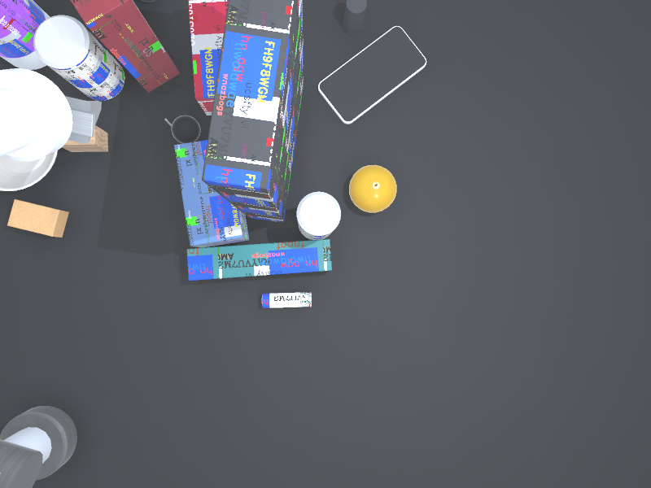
> Straight-line distance, the box at <205, 202> to the can at <318, 215>? Use centimeters.
About 15.8 cm apart.
> Distance between the ball at <185, 129> and the battery at <286, 300> please
Use centimeters.
It comes to 27.5 cm.
> Tell me how far it is between the point at <242, 19> and the point at <252, 467>. Use centimeters.
Best guess: 58.4 cm.
> how far apart the point at <447, 77> and the point at <486, 127>
Use centimeters.
The distance is about 9.4 cm.
